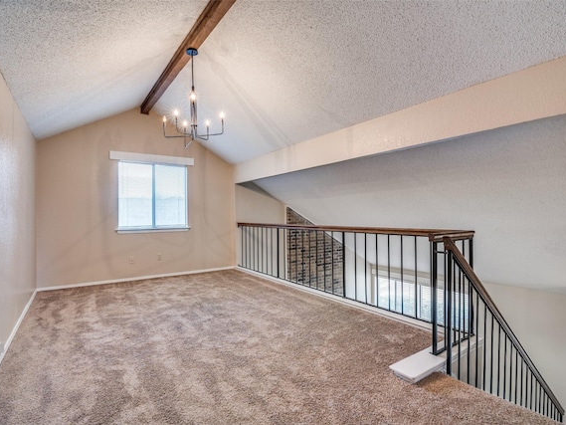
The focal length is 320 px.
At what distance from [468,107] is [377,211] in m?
2.27

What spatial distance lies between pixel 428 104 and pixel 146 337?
3.19 metres

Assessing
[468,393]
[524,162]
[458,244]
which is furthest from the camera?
[458,244]

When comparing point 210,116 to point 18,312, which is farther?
point 210,116

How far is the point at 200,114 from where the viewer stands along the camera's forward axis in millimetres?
4573

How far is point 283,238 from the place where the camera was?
21.3ft

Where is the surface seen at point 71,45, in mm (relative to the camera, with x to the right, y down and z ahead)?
(-1622, -1278, 2392)

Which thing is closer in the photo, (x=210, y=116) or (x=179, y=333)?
(x=179, y=333)

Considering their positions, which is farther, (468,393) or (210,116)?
(210,116)

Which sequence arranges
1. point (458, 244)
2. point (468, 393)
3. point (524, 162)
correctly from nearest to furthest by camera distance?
point (468, 393)
point (524, 162)
point (458, 244)

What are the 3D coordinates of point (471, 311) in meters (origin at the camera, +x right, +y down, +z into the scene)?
(1.54, 0.80, 2.62)

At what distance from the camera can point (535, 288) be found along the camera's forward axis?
4148 millimetres

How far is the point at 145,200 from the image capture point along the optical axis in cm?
518

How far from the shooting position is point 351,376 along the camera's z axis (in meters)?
2.12

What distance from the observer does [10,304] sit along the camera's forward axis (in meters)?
2.75

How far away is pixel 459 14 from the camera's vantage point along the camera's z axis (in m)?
2.02

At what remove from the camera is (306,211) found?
6093mm

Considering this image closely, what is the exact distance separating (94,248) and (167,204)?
1287 mm

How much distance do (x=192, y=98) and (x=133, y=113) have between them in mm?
2707

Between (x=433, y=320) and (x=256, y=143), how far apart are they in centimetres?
337

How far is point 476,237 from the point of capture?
3851mm

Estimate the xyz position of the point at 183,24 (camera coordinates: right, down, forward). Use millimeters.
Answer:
(-861, -1623, 2721)

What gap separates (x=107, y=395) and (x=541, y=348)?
5070mm
